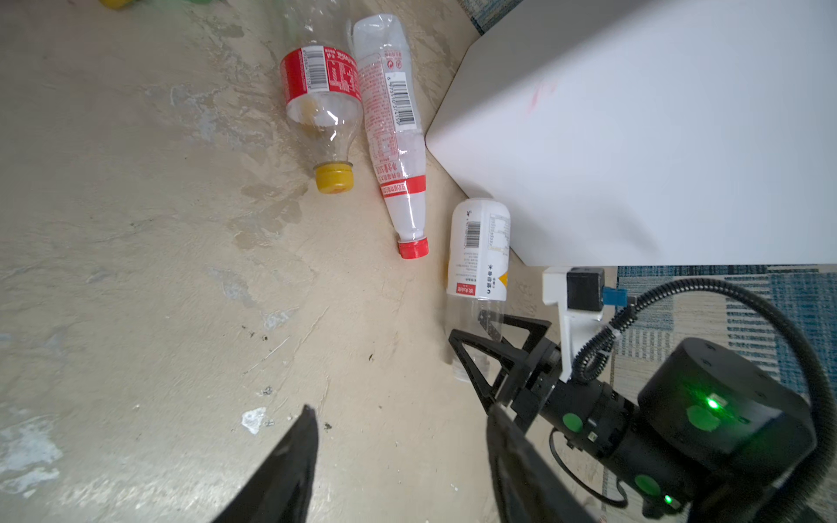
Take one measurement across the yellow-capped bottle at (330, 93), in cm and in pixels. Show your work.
Real span ≈ 5.6 cm
Edge pixels: (285, 100), (359, 89)
Span in the image = sqrt((359 - 285)^2 + (100 - 89)^2) = 75 px
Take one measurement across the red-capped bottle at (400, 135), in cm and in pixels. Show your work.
Real span ≈ 5.1 cm
Edge pixels: (368, 141), (422, 132)
Span in the image = sqrt((422 - 368)^2 + (141 - 132)^2) = 55 px
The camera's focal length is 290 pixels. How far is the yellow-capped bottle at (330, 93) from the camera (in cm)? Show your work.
Depth = focal length * real span / span in the image = 290 * 5.6 / 75 = 21.7 cm
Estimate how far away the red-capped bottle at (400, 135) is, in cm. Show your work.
Depth = focal length * real span / span in the image = 290 * 5.1 / 55 = 26.9 cm
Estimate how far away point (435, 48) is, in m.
0.38
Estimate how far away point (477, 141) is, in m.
0.30
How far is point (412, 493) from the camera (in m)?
0.30
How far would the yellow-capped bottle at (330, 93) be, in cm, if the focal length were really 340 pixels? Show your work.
Depth = focal length * real span / span in the image = 340 * 5.6 / 75 = 25.4 cm
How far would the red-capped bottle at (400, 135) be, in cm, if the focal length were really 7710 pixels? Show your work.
Depth = focal length * real span / span in the image = 7710 * 5.1 / 55 = 714.9 cm
